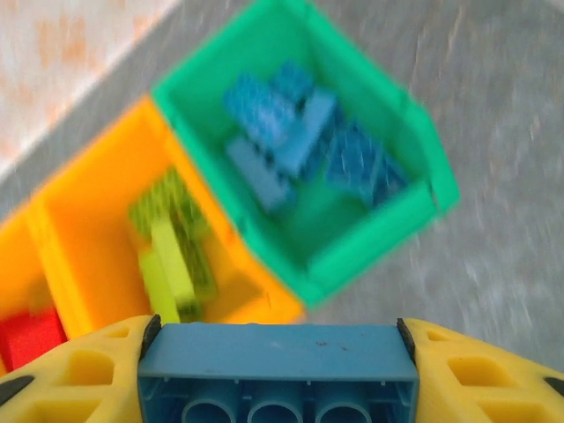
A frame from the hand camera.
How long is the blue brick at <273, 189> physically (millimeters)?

Best guess, 64 mm.

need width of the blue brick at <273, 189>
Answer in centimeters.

About 2 cm across.

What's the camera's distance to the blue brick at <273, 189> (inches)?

10 in from the camera.

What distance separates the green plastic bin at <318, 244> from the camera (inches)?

Estimated at 10 in.

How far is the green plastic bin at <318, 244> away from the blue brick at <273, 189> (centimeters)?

I get 5 cm.

